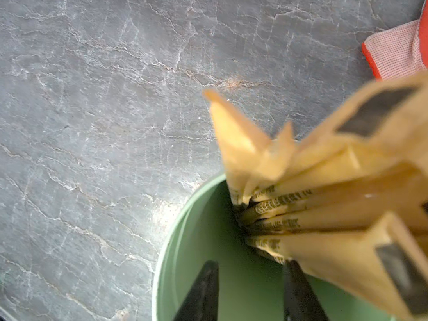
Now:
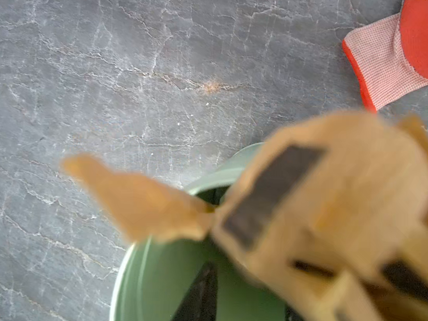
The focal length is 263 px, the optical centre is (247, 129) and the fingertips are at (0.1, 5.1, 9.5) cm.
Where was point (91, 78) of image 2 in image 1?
[117, 71]
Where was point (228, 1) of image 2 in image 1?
[252, 2]
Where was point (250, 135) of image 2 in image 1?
[268, 131]
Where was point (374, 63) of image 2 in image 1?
[392, 67]
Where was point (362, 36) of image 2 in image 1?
[382, 41]
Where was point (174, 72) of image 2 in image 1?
[197, 68]
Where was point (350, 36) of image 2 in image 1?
[370, 39]
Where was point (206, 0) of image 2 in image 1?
[231, 1]
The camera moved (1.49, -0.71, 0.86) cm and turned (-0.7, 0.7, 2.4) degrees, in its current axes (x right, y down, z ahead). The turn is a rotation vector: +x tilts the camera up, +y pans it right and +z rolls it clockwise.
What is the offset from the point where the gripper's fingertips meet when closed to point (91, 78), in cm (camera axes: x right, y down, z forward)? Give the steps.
Match in image 1: (117, 71)
Lens distortion: small
Corrected for the turn = (117, 71) rotated by (0.7, -0.7, -2.4) degrees = (110, 73)
Parallax in x = 110 − 91 = 19 px
Pixels from centre = 110 − 247 = -137 px
Depth = (focal length × move right − pixels from centre × move ahead) ÷ parallax = (263 × 1.49 − (-137) × 0.86) ÷ 19 = (391.87 − (-117.82)) ÷ 19 = 509.69 ÷ 19 = 26.8 cm
Right of the camera ≈ -15.9 cm
Down from the camera ≈ -4.8 cm
Offset = (right, down, depth) − fingertips = (-15.9, -4.8, 26.8) − (0.1, 5.1, 9.5) = (-16.0, -9.9, 17.3) cm
Between the fingers? no
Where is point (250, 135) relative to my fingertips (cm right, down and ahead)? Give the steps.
Match in image 1: (268, 131)
Lens distortion: small
Corrected for the turn = (268, 131) rotated by (0.7, -0.7, -2.4) degrees = (265, 127)
Parallax in x = 265 − 250 = 15 px
Pixels from centre = 265 − 247 = 18 px
Depth = (focal length × move right − pixels from centre × move ahead) ÷ parallax = (263 × 1.49 − 18 × 0.86) ÷ 15 = (391.87 − 15.48) ÷ 15 = 376.39 ÷ 15 = 25.1 cm
Right of the camera = (x − centre x) × depth ÷ focal length = (250 − 247) × 25.1 ÷ 263 = 0.3 cm
Down from the camera = (y − centre y) × depth ÷ focal length = (135 − 129) × 25.1 ÷ 263 = 0.6 cm
Offset = (right, down, depth) − fingertips = (0.3, 0.6, 25.1) − (0.1, 5.1, 9.5) = (0.2, -4.5, 15.6) cm
Between the fingers? no
